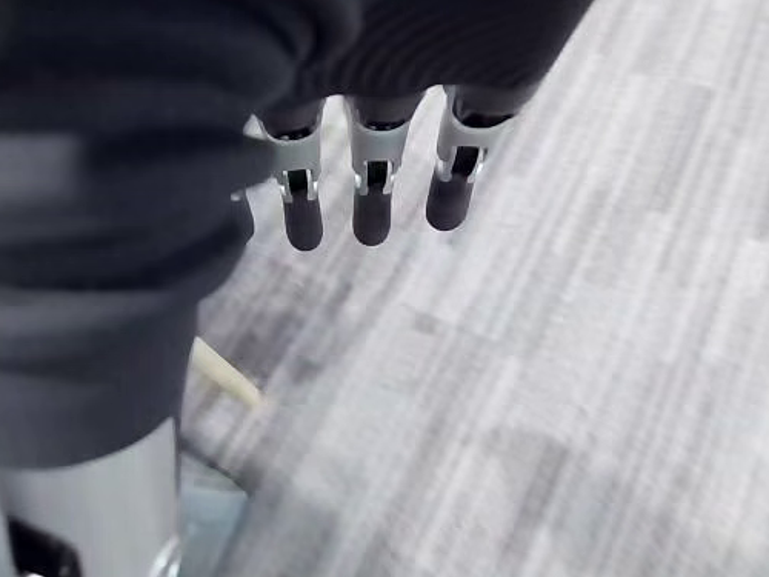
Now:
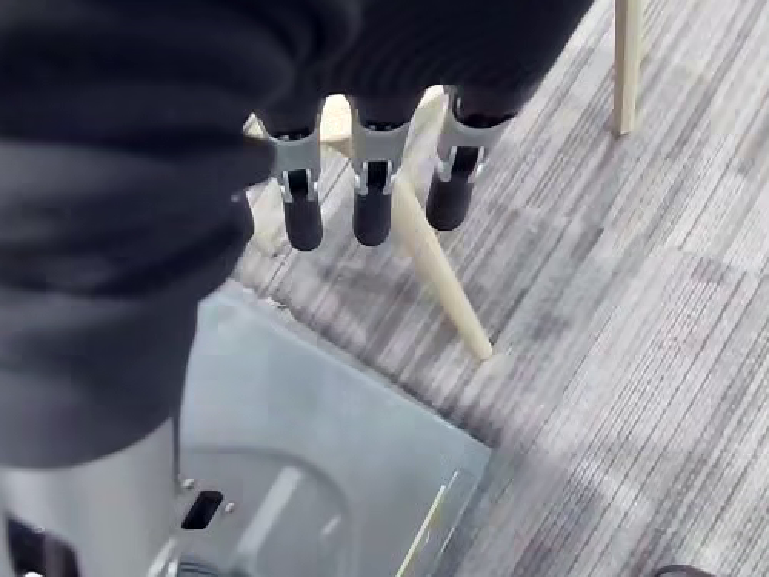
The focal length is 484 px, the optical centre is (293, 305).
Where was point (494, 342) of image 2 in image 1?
[262, 388]
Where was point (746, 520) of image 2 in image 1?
[442, 535]
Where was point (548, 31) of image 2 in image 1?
on the gripper
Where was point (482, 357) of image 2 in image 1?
[250, 403]
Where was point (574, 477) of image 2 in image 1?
[317, 510]
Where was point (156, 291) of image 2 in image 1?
on the gripper
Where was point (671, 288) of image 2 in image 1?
[396, 338]
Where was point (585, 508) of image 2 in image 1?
[324, 538]
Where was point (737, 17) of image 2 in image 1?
hidden
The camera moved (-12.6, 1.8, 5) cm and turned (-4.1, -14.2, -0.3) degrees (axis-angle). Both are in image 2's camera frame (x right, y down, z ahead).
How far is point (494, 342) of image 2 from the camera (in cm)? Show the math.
Same point in image 1: (262, 388)
Lens distortion: small
With the camera's turn undone = (262, 388) rotated by (4.1, 14.2, 0.3) degrees = (382, 354)
Parallax in x = 382 - 494 = -112 px
Pixels from centre = 382 - 293 = 89 px
Depth = (focal length * move right - pixels from centre * move ahead) / parallax = (484 * (-12.6) - 89 * 5) / (-112) = (-6098.4 - 445) / (-112) = -6543.4 / (-112) = 58.4 cm
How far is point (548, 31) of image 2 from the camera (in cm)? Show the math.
Same point in image 1: it moves with the camera, so can't triangulate
Estimated depth: about 7.7 cm
